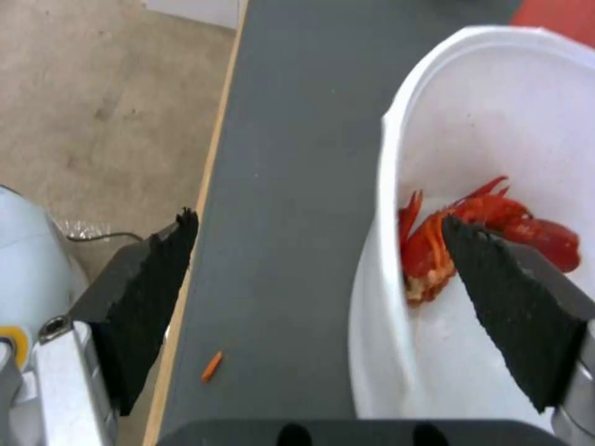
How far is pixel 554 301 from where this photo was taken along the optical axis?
0.076m

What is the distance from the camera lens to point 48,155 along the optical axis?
98.7 cm

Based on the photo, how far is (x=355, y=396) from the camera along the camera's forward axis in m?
0.168

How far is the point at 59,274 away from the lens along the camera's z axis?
693 mm

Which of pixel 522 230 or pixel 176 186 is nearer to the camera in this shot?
pixel 522 230

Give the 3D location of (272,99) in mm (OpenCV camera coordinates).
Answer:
(-21, -77, 249)

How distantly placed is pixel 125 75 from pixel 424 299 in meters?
1.321

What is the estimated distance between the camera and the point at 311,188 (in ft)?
0.725

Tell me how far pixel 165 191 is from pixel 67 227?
287 mm

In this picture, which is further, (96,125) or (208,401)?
(96,125)

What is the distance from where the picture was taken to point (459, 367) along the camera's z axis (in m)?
0.191

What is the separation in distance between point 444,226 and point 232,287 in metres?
0.119

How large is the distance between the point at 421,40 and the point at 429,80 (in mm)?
205

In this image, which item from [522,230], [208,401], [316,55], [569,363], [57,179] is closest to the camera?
[569,363]

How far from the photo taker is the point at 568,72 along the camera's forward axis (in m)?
0.172

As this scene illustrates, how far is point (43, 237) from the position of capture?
0.708m

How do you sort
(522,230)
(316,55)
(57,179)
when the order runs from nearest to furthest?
1. (522,230)
2. (316,55)
3. (57,179)

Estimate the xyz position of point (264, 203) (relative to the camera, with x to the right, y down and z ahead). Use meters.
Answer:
(-0.023, -0.010, 0.209)

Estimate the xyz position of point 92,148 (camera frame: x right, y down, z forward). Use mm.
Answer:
(-708, -192, 1026)

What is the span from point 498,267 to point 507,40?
0.124 m

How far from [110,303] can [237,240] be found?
0.118 meters

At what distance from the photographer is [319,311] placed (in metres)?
0.186

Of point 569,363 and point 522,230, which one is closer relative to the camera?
point 569,363
